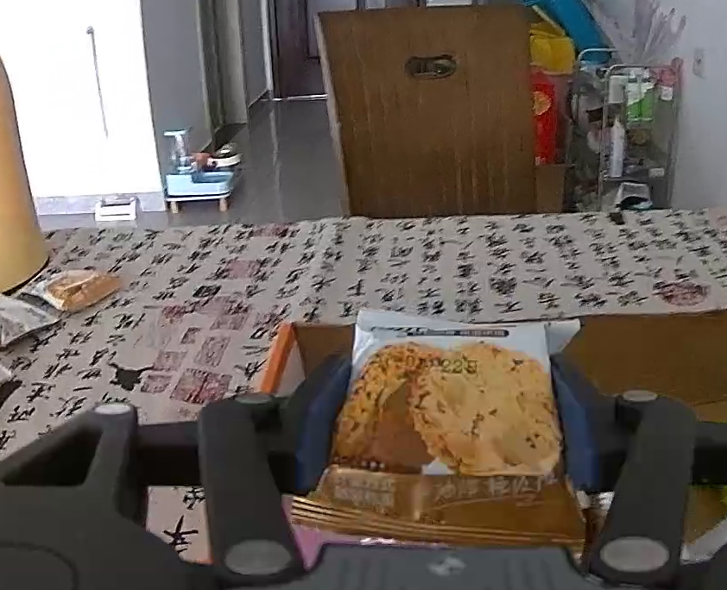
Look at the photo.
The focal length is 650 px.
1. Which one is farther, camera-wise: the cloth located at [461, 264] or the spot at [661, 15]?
the spot at [661, 15]
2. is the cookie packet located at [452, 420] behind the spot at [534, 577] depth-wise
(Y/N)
Y
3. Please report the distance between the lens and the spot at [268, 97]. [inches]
173.2 in
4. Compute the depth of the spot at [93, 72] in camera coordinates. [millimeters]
2489 mm
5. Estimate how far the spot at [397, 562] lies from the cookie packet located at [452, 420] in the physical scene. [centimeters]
6.6 cm
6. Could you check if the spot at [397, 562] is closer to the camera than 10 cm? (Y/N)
Y
